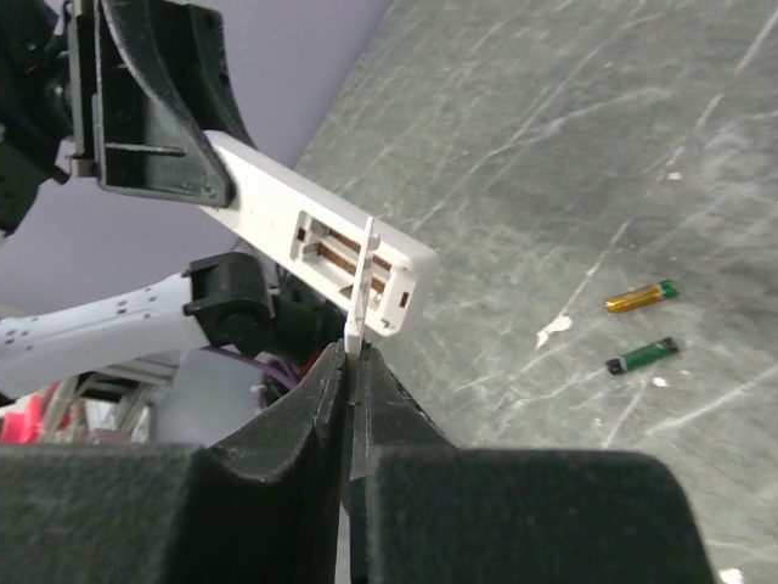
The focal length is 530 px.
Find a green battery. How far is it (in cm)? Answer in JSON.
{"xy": [659, 349], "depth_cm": 32.3}
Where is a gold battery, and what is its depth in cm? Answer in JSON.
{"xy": [649, 295], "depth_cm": 33.7}
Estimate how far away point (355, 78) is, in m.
0.730
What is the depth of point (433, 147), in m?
0.558
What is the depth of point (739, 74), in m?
0.349
